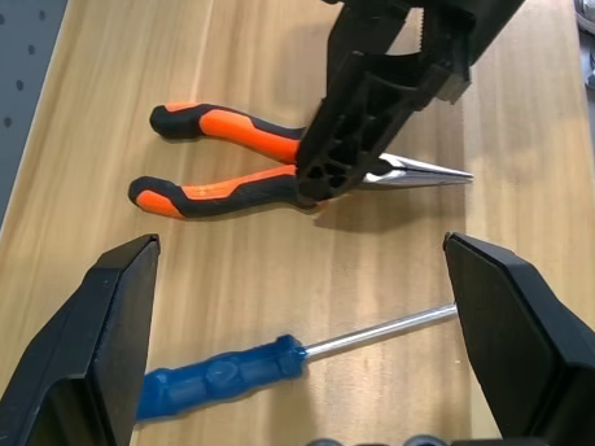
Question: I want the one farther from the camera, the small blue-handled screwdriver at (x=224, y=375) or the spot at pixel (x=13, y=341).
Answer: the spot at pixel (x=13, y=341)

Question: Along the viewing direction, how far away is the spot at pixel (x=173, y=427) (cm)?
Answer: 21.6 cm

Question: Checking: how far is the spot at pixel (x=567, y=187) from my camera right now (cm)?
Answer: 23.2 cm

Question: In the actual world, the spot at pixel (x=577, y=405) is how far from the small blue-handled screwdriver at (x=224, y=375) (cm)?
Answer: 15.1 cm

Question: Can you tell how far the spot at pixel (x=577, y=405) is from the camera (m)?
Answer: 0.083 m

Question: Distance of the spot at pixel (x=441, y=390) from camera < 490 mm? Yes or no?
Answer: yes

